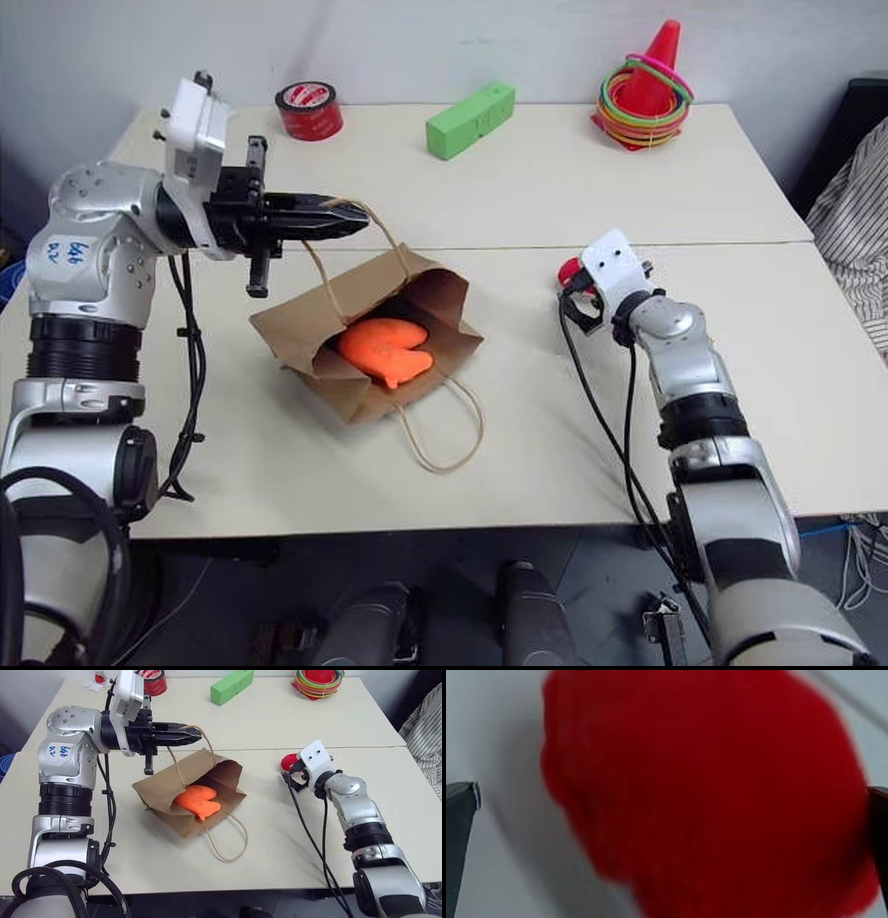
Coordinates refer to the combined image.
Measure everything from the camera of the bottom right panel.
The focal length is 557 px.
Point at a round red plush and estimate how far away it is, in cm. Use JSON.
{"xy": [713, 788], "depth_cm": 8.6}
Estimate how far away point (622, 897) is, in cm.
11.6
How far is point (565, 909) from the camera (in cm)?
11.0
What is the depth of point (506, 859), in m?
0.109
